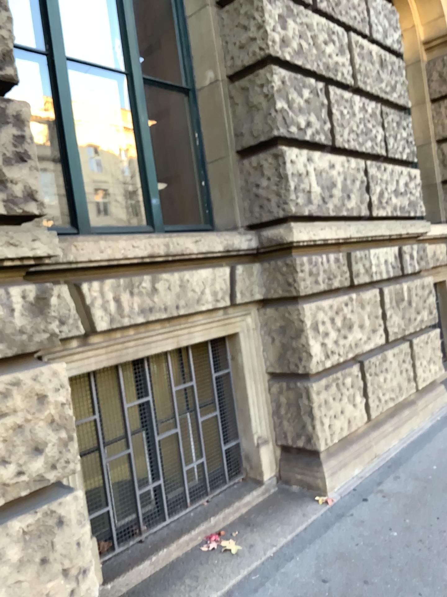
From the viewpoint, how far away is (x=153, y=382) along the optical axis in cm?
289

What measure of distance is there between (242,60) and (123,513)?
2.88 m

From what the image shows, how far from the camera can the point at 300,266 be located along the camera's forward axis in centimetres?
330

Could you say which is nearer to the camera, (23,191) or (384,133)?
(23,191)

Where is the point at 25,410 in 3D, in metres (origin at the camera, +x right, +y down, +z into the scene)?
(-0.72, 0.43, 1.82)

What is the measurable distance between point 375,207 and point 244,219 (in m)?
1.26

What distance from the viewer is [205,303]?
3.02m

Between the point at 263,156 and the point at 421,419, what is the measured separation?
103 inches

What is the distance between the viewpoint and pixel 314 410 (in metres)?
3.27

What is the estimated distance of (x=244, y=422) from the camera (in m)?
3.37

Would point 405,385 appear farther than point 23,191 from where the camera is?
Yes

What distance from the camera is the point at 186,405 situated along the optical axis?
10.2 ft

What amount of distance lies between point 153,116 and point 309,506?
3425mm

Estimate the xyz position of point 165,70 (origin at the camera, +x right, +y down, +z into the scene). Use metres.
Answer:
(-0.50, -1.95, 4.39)

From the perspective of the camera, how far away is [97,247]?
2.34 meters

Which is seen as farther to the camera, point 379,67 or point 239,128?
point 379,67

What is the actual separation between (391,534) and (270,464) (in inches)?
33.8

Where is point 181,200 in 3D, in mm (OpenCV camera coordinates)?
(-377, -843, 4609)

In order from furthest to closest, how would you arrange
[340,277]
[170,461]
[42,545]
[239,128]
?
[340,277] → [239,128] → [170,461] → [42,545]

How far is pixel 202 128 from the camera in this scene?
3502 mm

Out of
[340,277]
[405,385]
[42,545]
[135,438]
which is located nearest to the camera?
[42,545]

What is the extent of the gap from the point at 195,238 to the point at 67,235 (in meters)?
0.91

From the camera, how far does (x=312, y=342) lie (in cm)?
330
